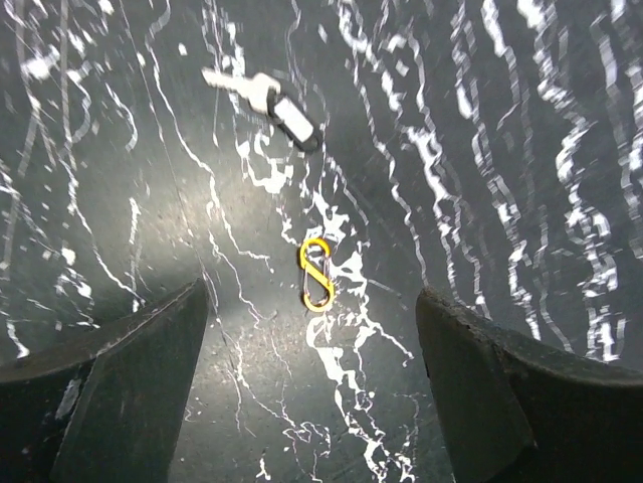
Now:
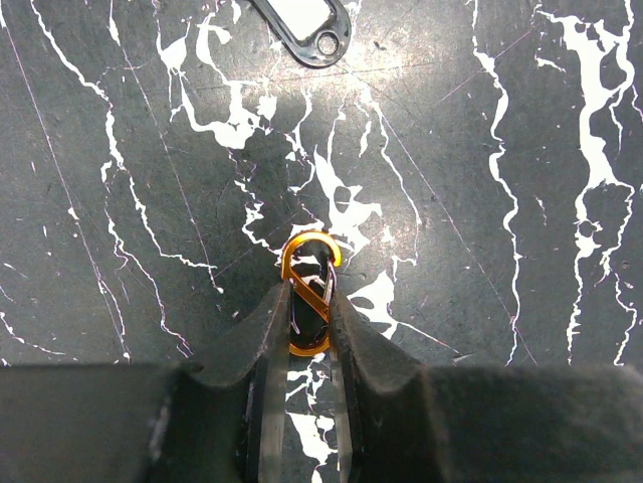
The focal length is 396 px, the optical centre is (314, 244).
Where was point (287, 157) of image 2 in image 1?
[300, 195]
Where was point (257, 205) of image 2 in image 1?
[288, 220]
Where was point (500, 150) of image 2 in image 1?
[396, 185]
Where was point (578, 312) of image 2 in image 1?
[451, 264]
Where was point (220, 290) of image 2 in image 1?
[272, 271]
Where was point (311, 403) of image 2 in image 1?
[328, 338]
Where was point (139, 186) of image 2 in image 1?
[227, 215]
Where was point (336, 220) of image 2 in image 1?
[327, 225]
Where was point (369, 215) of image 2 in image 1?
[343, 221]
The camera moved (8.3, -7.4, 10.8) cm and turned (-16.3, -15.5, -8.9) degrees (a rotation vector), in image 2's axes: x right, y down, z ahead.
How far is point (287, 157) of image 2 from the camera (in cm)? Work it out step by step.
In image 1: (300, 195)
Lens distortion: small
With the camera's turn undone = (300, 195) rotated by (16.3, 15.5, 8.9) degrees = (431, 76)
Parallax in x = 431 - 287 = 144 px
Pixels from centre = 431 - 314 = 117 px
Depth = (focal length × move right - pixels from centre × move ahead) / parallax = (396 × 8.3 - 117 × 10.8) / 144 = (3286.8 - 1263.6) / 144 = 2023.2 / 144 = 14.1 cm
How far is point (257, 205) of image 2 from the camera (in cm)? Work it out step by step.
In image 1: (288, 220)
Lens distortion: small
With the camera's turn undone = (288, 220) rotated by (16.3, 15.5, 8.9) degrees = (412, 104)
Parallax in x = 412 - 257 = 155 px
Pixels from centre = 412 - 314 = 98 px
Depth = (focal length × move right - pixels from centre × move ahead) / parallax = (396 × 8.3 - 98 × 10.8) / 155 = (3286.8 - 1058.4) / 155 = 2228.4 / 155 = 14.4 cm
